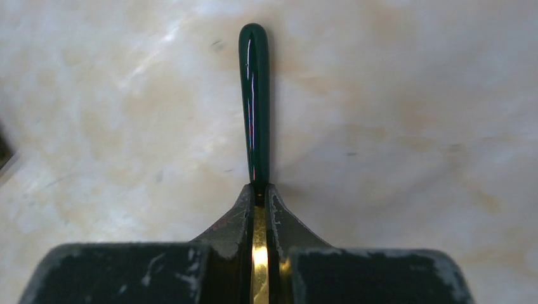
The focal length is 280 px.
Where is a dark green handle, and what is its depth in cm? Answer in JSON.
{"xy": [252, 36], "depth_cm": 12.9}
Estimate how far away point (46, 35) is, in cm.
15.7
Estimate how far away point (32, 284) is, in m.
0.031
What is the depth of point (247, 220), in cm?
9.5
